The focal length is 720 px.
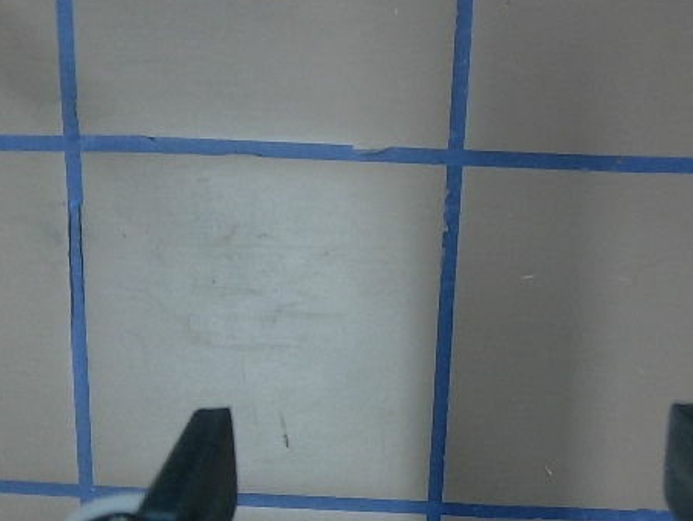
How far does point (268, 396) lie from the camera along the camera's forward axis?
485 millimetres

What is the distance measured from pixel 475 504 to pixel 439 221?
197 millimetres

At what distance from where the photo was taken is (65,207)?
0.470 metres

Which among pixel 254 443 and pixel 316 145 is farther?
pixel 254 443

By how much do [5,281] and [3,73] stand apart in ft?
0.433

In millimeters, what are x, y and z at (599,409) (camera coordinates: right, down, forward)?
(167, 98, 467)

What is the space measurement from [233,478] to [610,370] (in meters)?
0.370

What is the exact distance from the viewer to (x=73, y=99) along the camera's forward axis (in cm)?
45.5

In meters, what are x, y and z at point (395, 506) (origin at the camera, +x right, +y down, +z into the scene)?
(0.033, 0.168, 0.494)

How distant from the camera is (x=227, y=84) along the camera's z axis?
445mm

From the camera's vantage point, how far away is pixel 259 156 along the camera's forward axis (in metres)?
0.452

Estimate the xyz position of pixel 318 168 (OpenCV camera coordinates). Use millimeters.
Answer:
(-18, -57, 451)

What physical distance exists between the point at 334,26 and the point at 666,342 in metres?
0.289

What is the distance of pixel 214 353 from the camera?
48.2cm

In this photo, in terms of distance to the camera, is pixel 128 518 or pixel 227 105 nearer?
pixel 128 518

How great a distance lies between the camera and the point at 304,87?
441 millimetres

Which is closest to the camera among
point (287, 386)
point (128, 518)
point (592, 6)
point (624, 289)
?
point (128, 518)

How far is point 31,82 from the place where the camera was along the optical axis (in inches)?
17.93

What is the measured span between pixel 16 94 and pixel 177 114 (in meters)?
0.101

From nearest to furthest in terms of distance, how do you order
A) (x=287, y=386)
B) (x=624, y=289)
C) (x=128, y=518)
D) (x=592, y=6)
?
(x=128, y=518)
(x=592, y=6)
(x=624, y=289)
(x=287, y=386)

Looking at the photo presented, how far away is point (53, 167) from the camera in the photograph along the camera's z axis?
0.465m

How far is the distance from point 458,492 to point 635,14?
326 millimetres
